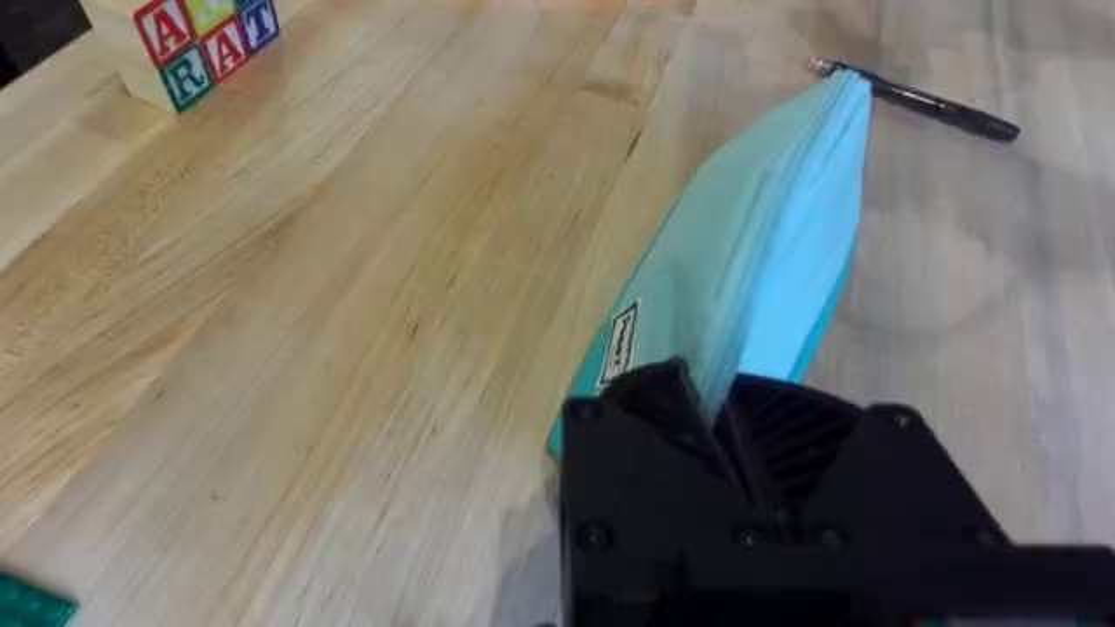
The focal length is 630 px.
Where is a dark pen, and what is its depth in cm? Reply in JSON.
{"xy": [950, 112], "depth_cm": 41.9}
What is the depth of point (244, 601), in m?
0.219
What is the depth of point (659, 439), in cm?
12.8
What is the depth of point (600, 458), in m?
0.122
